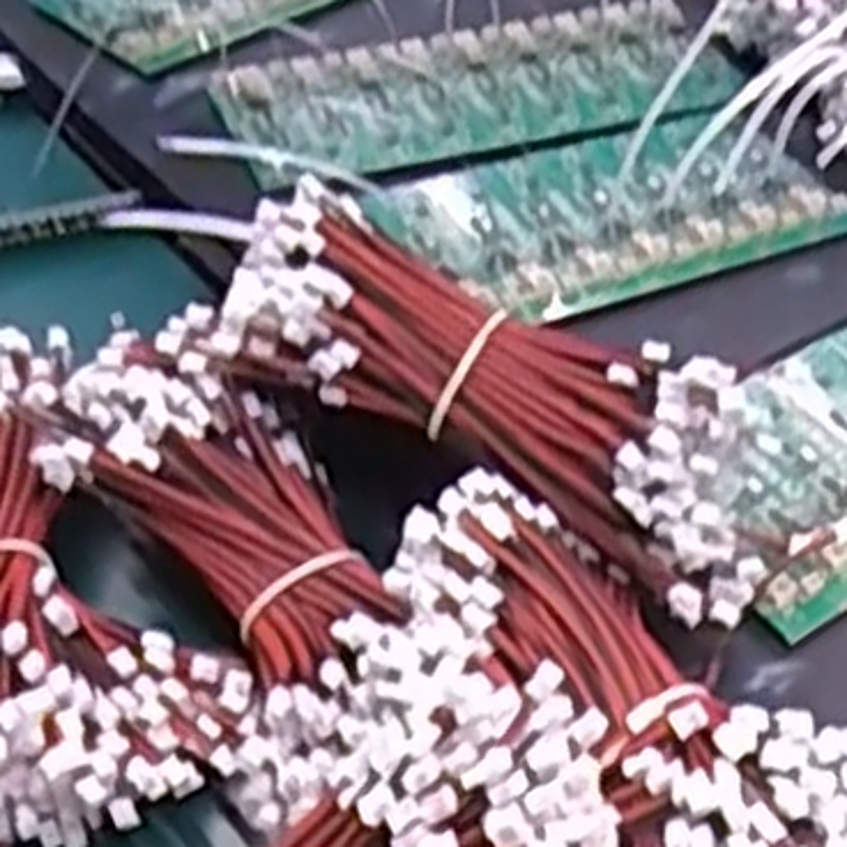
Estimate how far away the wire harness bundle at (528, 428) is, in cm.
43.1
